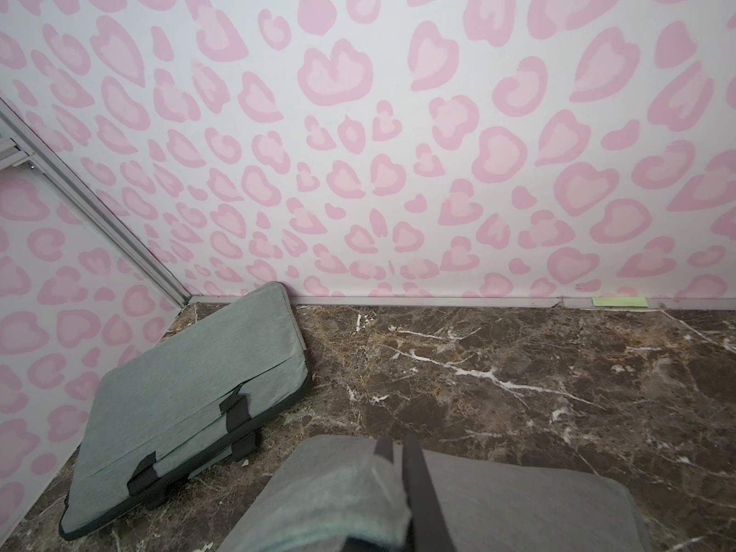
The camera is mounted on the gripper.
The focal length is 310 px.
Query: Is the separation between the surface at (35, 361) and the camera under 90 centimetres?
Result: Yes.
Query: Could you tell me how far apart the surface at (457, 379) and the surface at (289, 363) really are? Use cm. A rough figure will do.
Result: 28 centimetres.
Query: Tell me the distance from the camera to the surface at (462, 181). Use cm. A rough figure will do.
Result: 44 centimetres.
Query: The surface at (289, 363) — depth? Use cm. A rough figure will do.
Result: 54 centimetres.
